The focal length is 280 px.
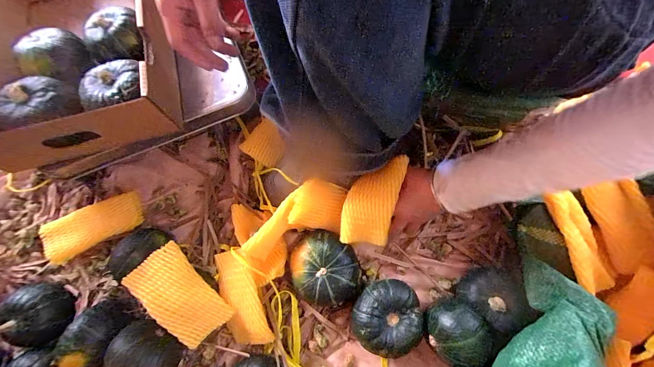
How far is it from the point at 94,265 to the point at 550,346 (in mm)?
617

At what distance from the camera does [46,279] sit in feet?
1.451

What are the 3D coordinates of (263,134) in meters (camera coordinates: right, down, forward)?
(-0.108, -0.083, 0.470)

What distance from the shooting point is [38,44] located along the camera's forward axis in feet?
1.220

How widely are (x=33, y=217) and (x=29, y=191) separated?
53 millimetres

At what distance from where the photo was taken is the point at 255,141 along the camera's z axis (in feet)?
1.541

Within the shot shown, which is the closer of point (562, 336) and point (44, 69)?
point (562, 336)

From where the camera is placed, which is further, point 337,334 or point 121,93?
point 337,334

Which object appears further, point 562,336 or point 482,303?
point 482,303

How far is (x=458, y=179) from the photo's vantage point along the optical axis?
1.088 ft

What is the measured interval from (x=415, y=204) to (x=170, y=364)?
0.433 m

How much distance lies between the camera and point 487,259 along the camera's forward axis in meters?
0.437

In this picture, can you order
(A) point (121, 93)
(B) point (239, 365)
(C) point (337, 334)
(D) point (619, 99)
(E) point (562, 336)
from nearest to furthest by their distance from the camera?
(D) point (619, 99) < (E) point (562, 336) < (A) point (121, 93) < (B) point (239, 365) < (C) point (337, 334)

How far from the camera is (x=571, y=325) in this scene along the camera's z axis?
0.913 ft

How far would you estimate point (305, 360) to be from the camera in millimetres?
409

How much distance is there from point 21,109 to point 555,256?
72.4cm

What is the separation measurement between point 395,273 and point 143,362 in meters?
0.372

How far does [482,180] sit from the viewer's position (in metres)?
0.309

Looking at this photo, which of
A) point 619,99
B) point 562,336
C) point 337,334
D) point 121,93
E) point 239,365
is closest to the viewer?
point 619,99

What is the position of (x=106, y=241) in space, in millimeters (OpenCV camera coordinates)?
(-355, 94, 443)

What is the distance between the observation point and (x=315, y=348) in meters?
0.413

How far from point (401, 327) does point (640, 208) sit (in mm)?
356

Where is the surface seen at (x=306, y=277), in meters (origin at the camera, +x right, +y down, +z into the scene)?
(-0.029, 0.135, 0.392)
